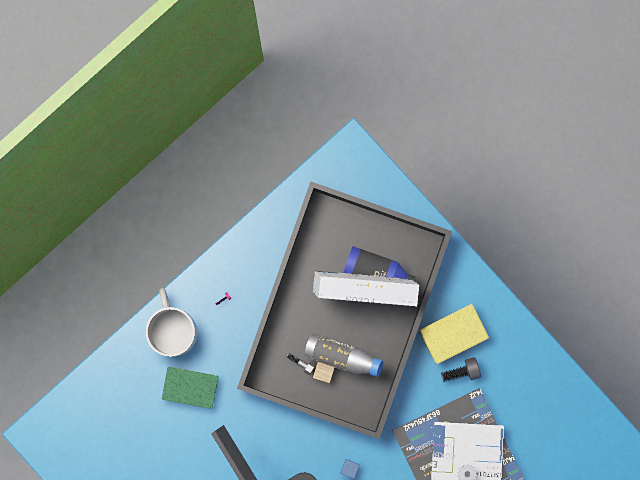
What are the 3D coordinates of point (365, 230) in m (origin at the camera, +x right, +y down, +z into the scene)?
(0.080, -0.017, 3.791)

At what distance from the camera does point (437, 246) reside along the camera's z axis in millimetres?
3789

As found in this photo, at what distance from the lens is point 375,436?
3699 mm

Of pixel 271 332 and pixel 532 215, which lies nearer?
pixel 271 332

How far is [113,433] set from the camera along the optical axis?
3.773 m

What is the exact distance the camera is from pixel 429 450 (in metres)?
3.754

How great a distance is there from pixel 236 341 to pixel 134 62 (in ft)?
1.916

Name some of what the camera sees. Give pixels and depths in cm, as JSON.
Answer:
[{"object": "box", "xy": [365, 288], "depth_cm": 363.5}, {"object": "cube", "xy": [323, 372], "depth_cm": 374.6}]

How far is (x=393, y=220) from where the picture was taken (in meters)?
3.792

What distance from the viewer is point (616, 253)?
180.96 inches

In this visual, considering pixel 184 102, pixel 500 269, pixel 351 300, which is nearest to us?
pixel 351 300

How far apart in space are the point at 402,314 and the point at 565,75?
40.83 inches

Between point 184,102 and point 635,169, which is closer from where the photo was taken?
point 184,102

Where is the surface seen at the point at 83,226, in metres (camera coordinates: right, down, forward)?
(-0.505, -0.029, 4.597)

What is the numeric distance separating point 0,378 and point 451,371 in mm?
1227

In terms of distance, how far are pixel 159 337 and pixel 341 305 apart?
32.4cm

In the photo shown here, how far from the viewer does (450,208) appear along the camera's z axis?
181.14 inches

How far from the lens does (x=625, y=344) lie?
458.6cm
